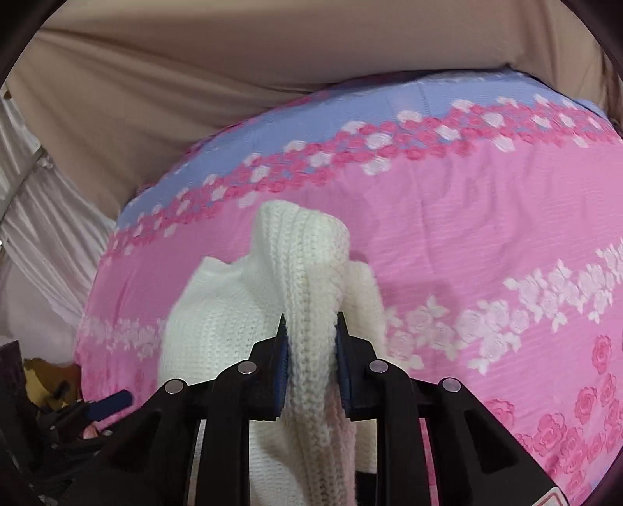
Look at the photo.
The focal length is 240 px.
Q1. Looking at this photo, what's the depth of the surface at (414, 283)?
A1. It's about 8 in away.

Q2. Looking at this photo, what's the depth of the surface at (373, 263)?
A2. It's about 9 in away.

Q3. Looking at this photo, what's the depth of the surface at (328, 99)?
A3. It's about 17 in away.

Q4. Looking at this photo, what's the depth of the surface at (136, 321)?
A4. It's about 13 in away.

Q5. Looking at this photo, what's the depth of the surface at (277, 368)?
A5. It's about 3 in away.

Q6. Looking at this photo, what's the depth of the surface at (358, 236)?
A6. It's about 10 in away.

